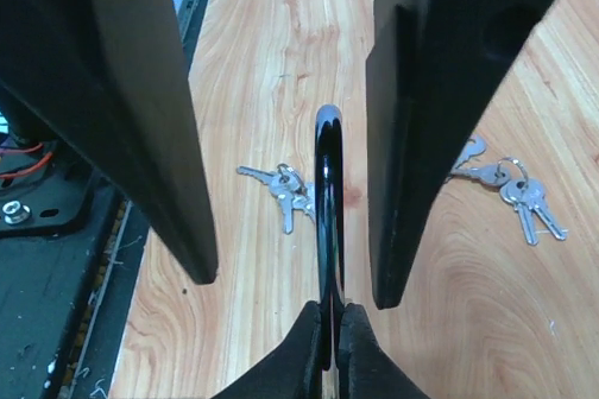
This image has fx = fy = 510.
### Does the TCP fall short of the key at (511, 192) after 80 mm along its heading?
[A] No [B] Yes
B

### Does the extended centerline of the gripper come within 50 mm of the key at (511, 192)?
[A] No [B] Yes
A

